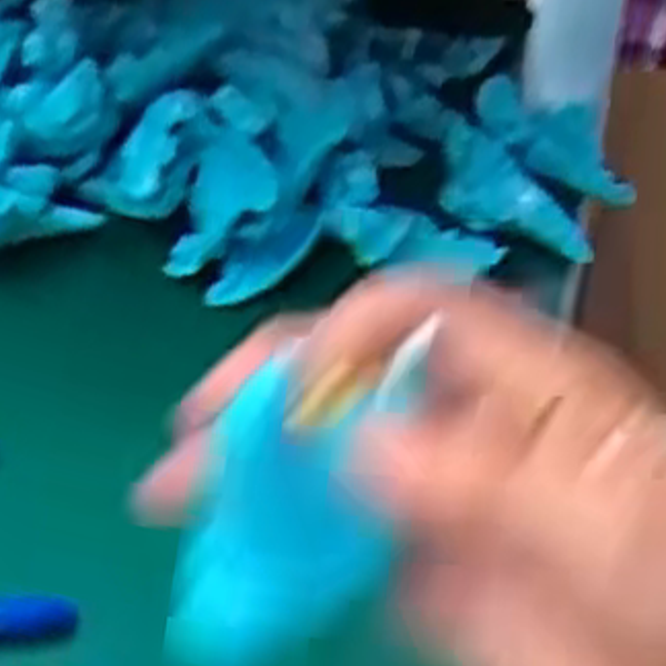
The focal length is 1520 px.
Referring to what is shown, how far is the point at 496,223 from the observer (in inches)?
23.79

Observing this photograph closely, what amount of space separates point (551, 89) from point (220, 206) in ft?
1.82

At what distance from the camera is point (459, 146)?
0.62 m

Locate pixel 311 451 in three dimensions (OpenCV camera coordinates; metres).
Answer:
(-0.004, 0.023, 0.299)

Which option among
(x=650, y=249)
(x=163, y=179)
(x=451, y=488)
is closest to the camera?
(x=451, y=488)

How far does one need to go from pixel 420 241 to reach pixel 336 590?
270 mm

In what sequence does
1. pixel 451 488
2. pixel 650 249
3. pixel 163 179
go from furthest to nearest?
pixel 650 249, pixel 163 179, pixel 451 488

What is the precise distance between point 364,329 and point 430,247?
0.27 meters

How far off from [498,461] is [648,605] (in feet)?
0.14

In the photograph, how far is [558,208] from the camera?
65.1 centimetres

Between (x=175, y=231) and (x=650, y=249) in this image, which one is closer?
(x=175, y=231)

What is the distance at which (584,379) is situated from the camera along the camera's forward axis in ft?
1.10

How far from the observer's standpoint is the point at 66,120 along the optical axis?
1.807 feet

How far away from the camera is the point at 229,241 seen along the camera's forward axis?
0.55 m

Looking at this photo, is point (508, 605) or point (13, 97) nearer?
point (508, 605)

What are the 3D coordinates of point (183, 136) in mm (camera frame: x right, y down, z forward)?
(-54, -70, 555)

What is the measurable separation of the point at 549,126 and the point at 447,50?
0.277 ft

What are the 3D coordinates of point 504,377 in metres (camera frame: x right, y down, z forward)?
(0.036, 0.010, 0.326)

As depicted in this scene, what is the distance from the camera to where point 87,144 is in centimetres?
56.2

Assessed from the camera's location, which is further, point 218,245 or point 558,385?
point 218,245

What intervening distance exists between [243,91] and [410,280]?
270 mm

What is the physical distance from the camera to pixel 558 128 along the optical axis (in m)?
0.66

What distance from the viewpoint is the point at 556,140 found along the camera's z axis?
65.9cm
